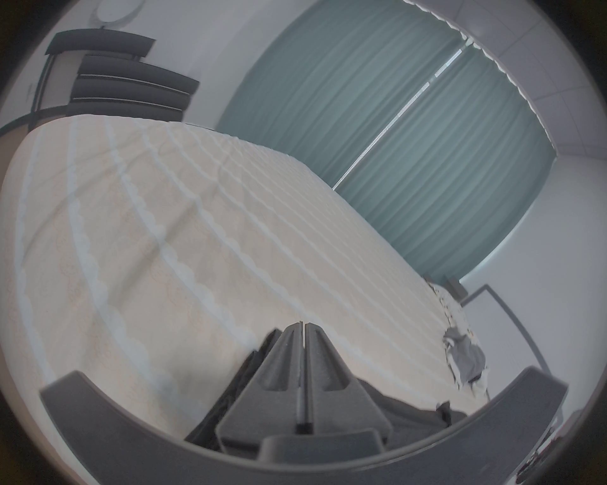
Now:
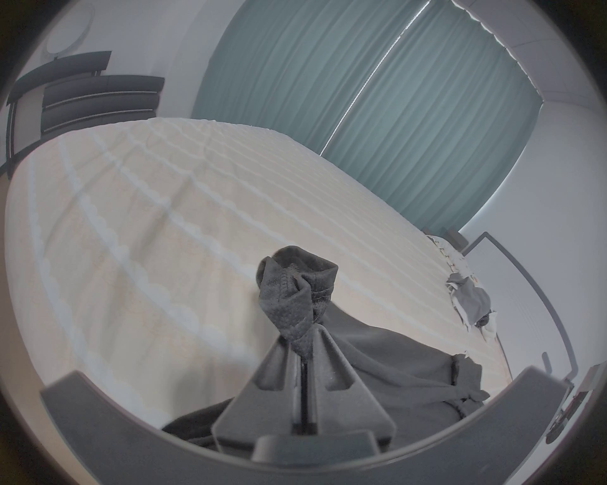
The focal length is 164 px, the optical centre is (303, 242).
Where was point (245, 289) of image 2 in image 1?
[236, 358]
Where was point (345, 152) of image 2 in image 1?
[358, 190]
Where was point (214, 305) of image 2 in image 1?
[198, 375]
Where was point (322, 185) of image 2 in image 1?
[333, 226]
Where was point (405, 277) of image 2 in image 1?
[405, 337]
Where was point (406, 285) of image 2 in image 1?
[405, 347]
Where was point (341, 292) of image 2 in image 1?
hidden
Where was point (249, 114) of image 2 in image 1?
[271, 137]
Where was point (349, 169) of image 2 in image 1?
[359, 207]
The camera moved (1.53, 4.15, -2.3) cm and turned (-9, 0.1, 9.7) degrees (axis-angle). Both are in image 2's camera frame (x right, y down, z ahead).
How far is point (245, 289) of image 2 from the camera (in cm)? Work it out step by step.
Match in image 1: (236, 358)
Lens distortion: too large to triangulate
Estimated depth ≈ 15.5 cm
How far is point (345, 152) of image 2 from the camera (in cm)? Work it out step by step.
Match in image 1: (358, 190)
Lens distortion: too large to triangulate
Estimated depth ≈ 135.9 cm
